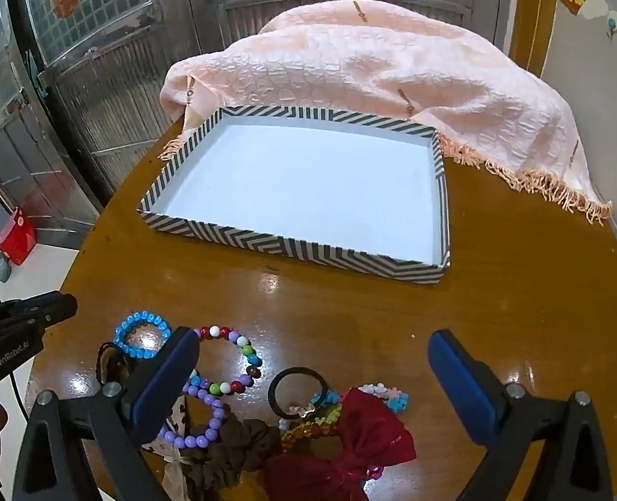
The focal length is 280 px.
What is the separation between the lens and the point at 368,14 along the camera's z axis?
0.41 metres

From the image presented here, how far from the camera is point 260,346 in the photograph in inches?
8.63

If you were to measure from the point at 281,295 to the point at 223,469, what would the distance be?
0.523ft

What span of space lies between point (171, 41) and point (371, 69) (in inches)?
24.40

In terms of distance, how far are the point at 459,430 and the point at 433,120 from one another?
1.351 ft

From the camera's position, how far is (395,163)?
334 mm

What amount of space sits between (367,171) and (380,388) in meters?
0.25

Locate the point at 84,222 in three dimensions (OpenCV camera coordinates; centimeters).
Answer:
(-140.3, -17.5, 131.6)

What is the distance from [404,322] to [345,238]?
101 mm

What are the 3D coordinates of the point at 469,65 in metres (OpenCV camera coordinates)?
(0.247, -0.283, 0.301)

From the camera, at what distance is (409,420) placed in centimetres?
17.5

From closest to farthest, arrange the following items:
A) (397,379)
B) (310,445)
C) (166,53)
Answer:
(310,445)
(397,379)
(166,53)

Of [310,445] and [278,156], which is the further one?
[278,156]

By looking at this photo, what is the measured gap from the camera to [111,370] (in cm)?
20.1

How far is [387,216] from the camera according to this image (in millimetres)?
287

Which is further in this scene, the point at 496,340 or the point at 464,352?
the point at 496,340

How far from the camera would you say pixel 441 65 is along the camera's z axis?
31.0 centimetres

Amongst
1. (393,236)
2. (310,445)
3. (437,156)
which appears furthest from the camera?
(437,156)

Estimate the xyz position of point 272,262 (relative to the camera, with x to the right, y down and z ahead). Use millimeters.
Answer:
(-34, 11, 267)

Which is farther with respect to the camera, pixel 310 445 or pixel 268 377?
pixel 268 377

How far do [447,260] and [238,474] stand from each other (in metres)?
0.24

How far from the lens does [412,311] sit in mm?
227

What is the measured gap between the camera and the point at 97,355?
0.699 ft
